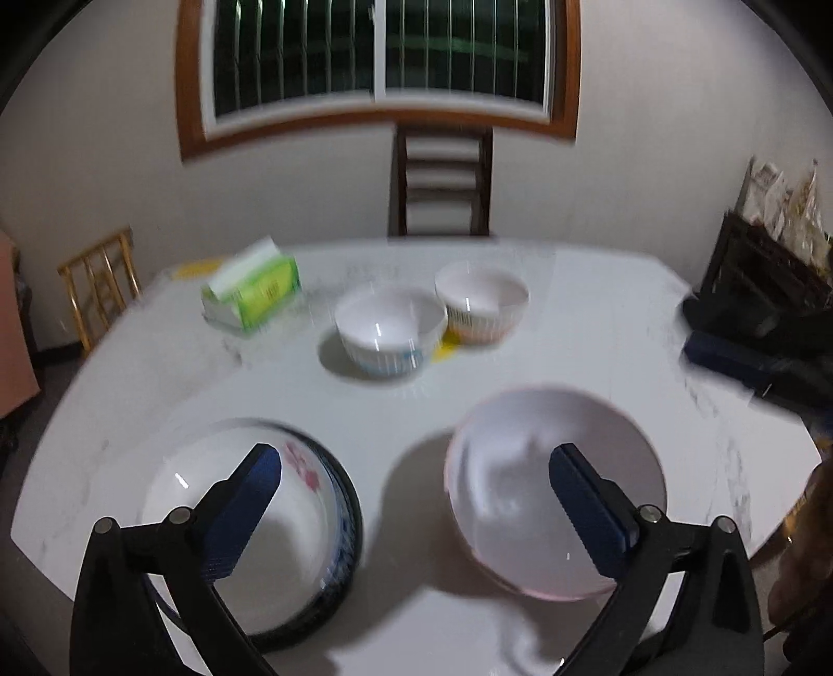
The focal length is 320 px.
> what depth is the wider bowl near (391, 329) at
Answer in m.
~0.381 metres
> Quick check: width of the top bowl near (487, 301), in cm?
~9.6 centimetres
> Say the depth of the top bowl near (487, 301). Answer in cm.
~42.7 centimetres
